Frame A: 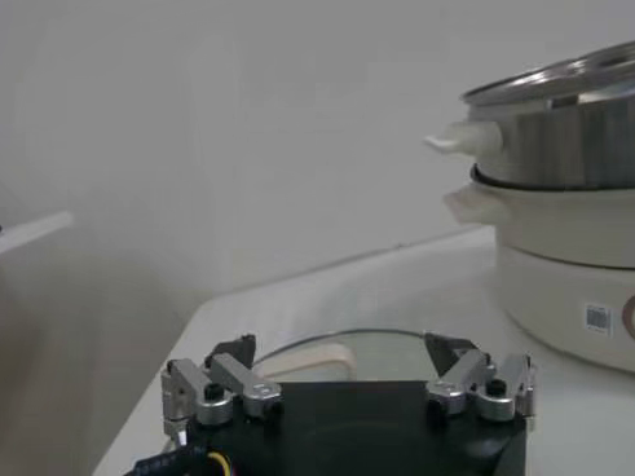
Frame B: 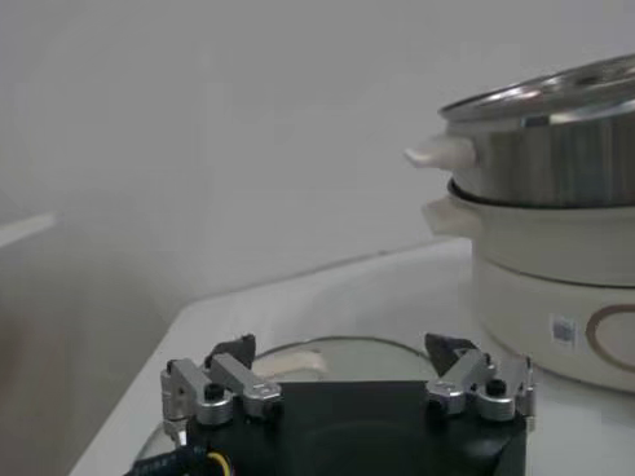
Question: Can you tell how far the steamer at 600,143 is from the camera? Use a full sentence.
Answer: Along the camera's viewing axis, the steamer at 600,143 is 9.8 inches out.

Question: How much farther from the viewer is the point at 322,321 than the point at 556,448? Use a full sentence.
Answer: How much farther the point at 322,321 is than the point at 556,448 from the camera: 10.1 inches.

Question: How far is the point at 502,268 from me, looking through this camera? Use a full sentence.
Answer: As far as I can tell, the point at 502,268 is 13.9 inches from the camera.

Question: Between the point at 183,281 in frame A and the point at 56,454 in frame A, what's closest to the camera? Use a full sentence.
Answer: Of the point at 183,281 in frame A and the point at 56,454 in frame A, the lower depth value goes to the point at 183,281 in frame A.

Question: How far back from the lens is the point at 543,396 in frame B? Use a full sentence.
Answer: The camera sees the point at 543,396 in frame B at a depth of 12.6 inches.

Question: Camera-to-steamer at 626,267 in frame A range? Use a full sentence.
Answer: The camera is separated from the steamer at 626,267 in frame A by 11.0 inches.

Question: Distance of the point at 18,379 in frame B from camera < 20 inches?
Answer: No.

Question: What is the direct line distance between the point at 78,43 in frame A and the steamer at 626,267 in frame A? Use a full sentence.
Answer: Between the point at 78,43 in frame A and the steamer at 626,267 in frame A, the distance is 28.6 inches.

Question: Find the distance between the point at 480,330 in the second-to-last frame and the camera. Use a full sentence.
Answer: The distance between the camera and the point at 480,330 in the second-to-last frame comes out to 16.4 inches.

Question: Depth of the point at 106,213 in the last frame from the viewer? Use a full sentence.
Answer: The camera sees the point at 106,213 in the last frame at a depth of 27.4 inches.

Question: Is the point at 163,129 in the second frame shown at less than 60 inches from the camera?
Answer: Yes.

